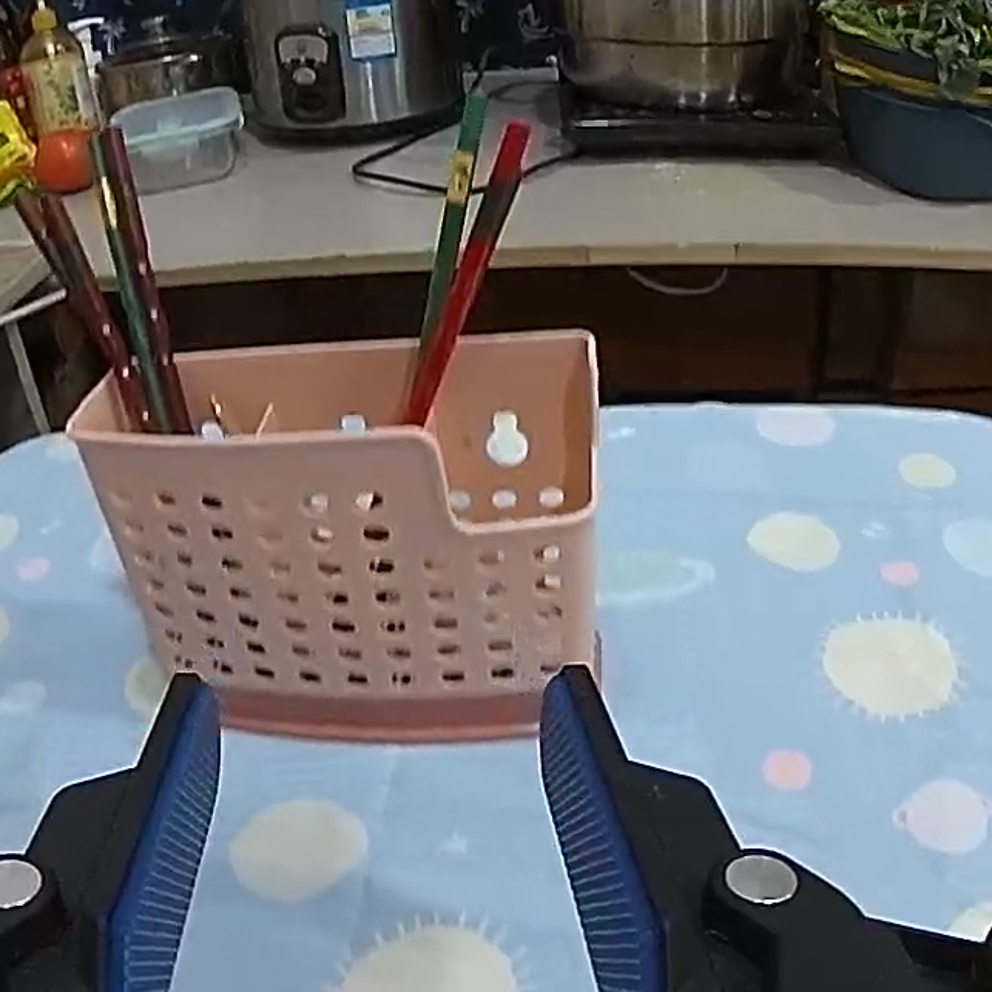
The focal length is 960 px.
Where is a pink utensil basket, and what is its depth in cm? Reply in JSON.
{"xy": [357, 562], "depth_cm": 33.2}
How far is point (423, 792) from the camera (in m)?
0.355
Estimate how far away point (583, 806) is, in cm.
9.6
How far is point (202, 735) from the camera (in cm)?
10.8
